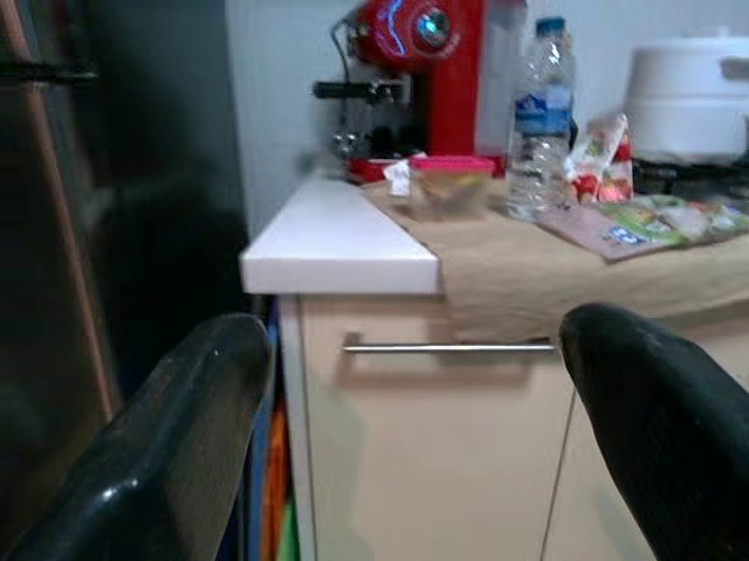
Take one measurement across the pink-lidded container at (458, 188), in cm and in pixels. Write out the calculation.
Physical size ≈ 8.3 cm
Endpoints: (411, 188), (488, 188)
Size in the image = 488 − 411 = 77 px
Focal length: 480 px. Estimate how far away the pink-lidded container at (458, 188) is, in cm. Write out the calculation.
Distance from the camera = focal length × physical size ÷ size in the image = 480 × 8.3 ÷ 77 = 51.7 cm
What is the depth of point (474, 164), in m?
0.50
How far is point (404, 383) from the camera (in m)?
0.46
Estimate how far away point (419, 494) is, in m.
0.52
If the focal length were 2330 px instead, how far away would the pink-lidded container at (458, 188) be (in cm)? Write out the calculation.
Distance from the camera = focal length × physical size ÷ size in the image = 2330 × 8.3 ÷ 77 = 251.2 cm
